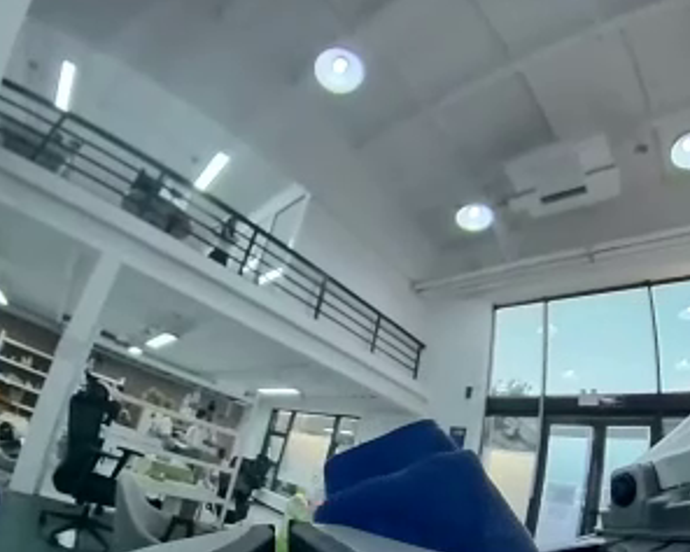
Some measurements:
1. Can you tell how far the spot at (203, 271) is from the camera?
3.51 m
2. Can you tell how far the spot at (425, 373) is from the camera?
6.19 m
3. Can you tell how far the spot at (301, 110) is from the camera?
5.12 m
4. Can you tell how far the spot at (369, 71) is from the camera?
4.60 m
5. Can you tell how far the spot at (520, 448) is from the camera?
4.62 m
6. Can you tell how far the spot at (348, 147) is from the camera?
5.56 m
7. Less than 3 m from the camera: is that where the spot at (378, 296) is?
no
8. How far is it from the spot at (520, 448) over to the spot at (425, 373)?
2.08 m
